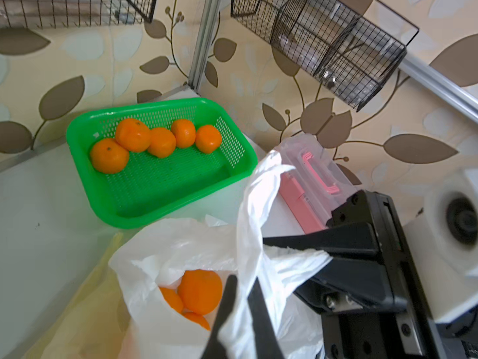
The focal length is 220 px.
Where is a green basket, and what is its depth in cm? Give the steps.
Pixel: (167, 184)
Edges: (81, 182), (235, 123)
Apparent span = √((235 - 81)² + (182 - 123)²) = 165 px
Real span ≈ 37.3 cm
Distance = focal length · real span / apparent span = 220 · 37.3 / 165 = 49.7 cm
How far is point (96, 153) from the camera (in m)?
0.465
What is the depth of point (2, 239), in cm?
36.8
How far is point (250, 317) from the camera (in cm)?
6.9
